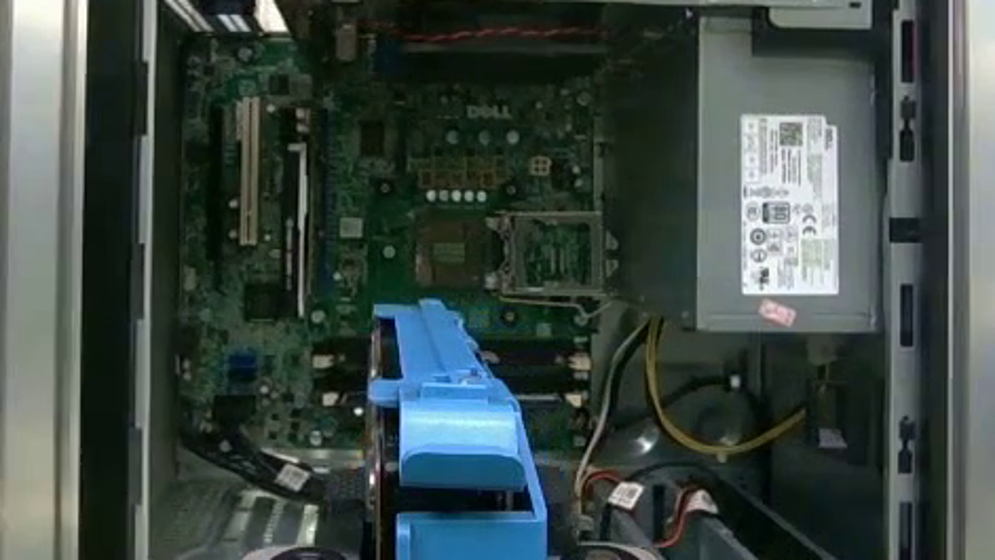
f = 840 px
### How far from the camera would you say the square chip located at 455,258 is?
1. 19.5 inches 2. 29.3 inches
1. 19.5 inches

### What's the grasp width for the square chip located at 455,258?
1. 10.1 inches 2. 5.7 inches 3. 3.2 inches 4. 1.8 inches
4. 1.8 inches

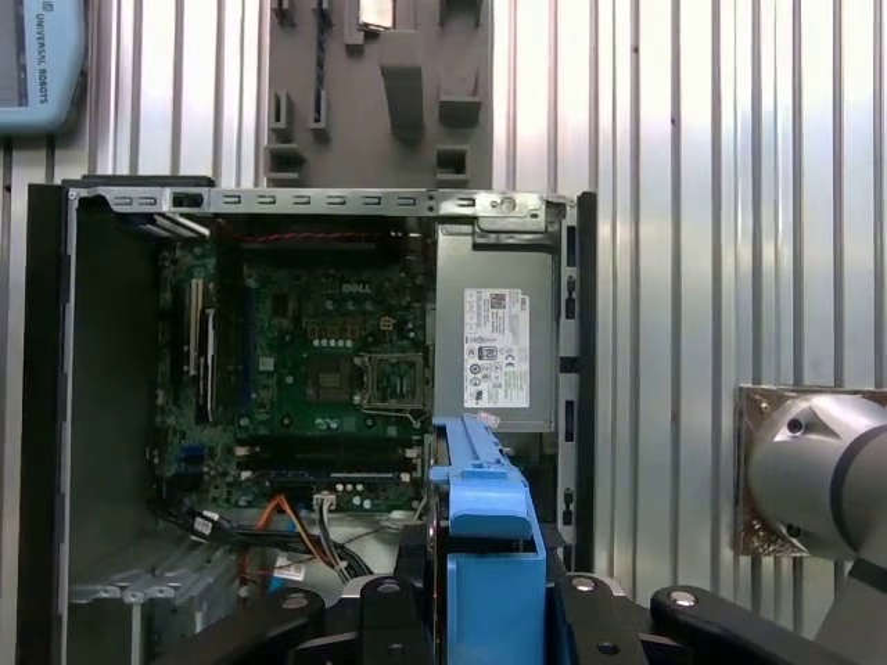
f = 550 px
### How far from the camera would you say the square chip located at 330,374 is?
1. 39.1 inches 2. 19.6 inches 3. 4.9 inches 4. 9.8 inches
2. 19.6 inches

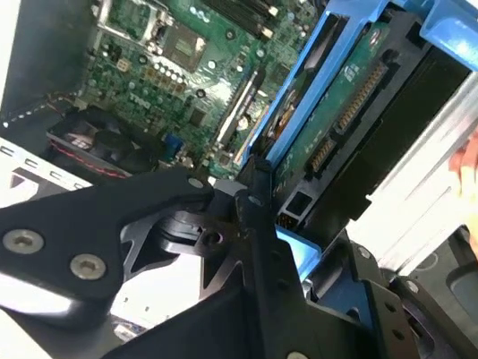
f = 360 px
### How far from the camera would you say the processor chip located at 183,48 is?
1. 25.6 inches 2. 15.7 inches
2. 15.7 inches

